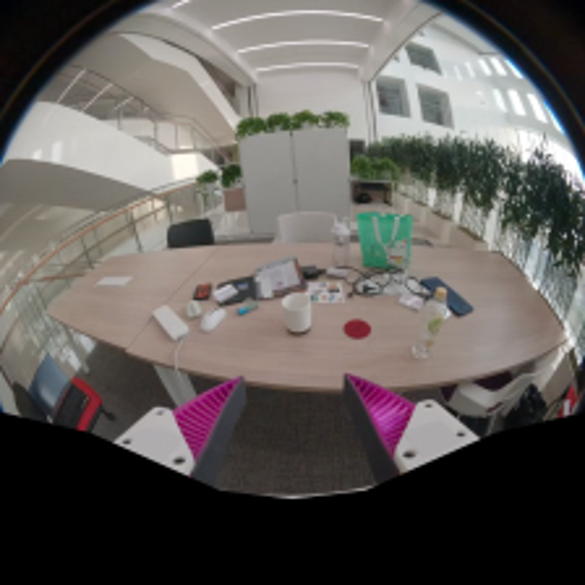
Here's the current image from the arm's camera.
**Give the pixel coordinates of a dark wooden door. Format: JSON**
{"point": null}

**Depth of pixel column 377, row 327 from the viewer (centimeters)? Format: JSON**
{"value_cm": 70.4}

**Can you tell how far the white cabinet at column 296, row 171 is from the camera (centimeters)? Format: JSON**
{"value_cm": 294.8}

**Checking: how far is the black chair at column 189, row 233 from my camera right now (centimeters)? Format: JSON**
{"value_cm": 182.2}

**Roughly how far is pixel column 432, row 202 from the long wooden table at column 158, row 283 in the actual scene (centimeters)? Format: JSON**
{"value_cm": 490.0}

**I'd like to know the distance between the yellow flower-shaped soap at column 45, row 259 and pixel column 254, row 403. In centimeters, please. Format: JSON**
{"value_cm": null}

